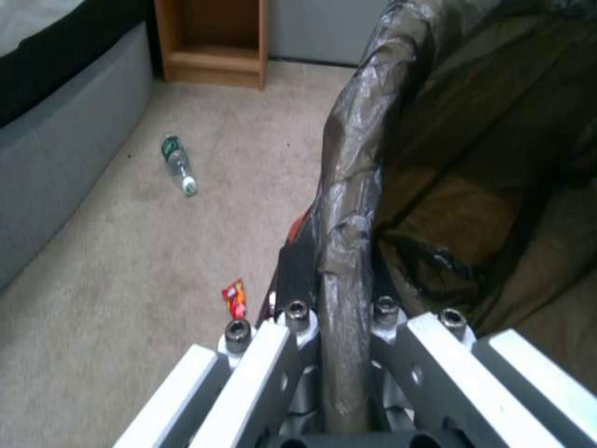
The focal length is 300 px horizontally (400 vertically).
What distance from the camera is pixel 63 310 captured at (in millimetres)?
566

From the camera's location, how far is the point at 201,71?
1.210 metres

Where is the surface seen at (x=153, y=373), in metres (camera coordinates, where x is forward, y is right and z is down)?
(0.512, -0.238, 0.181)

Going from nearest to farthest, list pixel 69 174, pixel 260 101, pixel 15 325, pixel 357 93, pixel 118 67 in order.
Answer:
pixel 357 93
pixel 15 325
pixel 69 174
pixel 118 67
pixel 260 101

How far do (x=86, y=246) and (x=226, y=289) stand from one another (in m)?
0.325

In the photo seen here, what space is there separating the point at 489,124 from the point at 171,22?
4.158ft

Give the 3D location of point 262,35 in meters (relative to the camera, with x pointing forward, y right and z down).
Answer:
(1.153, -0.125, -0.549)

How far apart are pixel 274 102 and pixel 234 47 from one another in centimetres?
35.1

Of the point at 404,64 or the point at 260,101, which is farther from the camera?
the point at 260,101

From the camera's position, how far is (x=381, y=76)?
0.126 m

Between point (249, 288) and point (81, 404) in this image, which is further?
point (249, 288)

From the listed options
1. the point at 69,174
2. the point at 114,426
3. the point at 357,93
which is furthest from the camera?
the point at 69,174

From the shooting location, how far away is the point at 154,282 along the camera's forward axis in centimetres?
61.7

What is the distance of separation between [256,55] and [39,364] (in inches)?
42.95

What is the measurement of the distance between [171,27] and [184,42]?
13.0 cm

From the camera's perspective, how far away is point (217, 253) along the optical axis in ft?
2.229

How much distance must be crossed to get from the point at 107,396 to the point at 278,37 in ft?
4.214

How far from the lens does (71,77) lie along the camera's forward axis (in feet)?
2.312

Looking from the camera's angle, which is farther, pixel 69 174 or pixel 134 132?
pixel 134 132

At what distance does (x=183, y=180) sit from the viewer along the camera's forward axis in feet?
2.631

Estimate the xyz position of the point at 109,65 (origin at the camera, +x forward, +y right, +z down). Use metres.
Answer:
(0.810, -0.496, -0.327)

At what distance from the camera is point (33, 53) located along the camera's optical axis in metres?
0.592

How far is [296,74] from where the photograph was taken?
1.336 m
